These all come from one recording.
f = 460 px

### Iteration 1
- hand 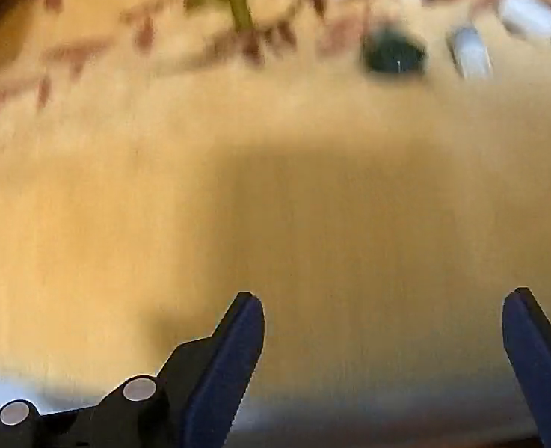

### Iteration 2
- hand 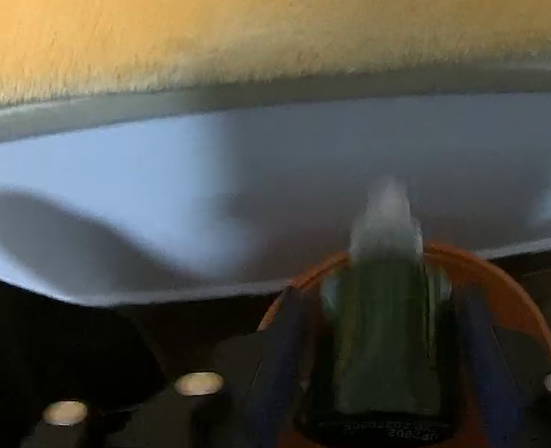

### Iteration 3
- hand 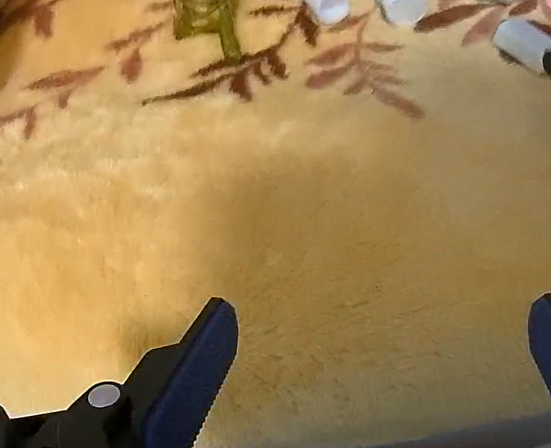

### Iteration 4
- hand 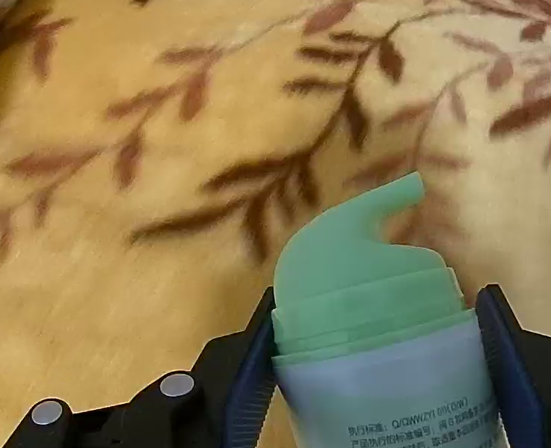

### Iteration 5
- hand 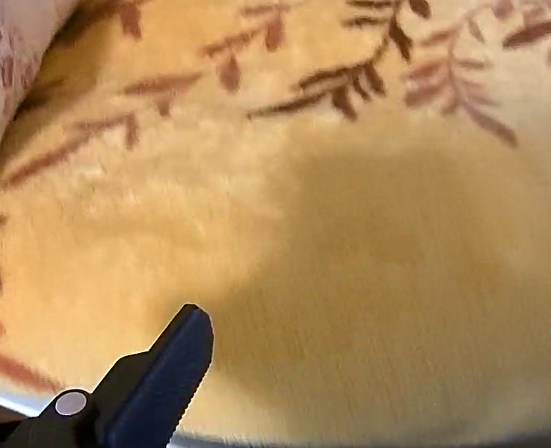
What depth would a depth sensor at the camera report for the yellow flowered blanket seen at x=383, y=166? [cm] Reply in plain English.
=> It's 23.7 cm away.
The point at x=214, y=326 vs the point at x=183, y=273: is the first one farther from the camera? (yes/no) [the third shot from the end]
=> no
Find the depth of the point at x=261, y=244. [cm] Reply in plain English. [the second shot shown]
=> Looks like 42.6 cm.
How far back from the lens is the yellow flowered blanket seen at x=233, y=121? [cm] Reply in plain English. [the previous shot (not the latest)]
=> The camera is 26.9 cm from the yellow flowered blanket seen at x=233, y=121.
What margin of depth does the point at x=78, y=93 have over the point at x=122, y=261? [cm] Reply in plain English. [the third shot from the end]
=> The point at x=78, y=93 is farther by 9.7 cm.
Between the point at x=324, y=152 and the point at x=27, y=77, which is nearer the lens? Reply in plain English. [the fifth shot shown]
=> Going with the point at x=324, y=152.
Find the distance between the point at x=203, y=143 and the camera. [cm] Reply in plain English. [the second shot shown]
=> The camera is 27.8 cm from the point at x=203, y=143.
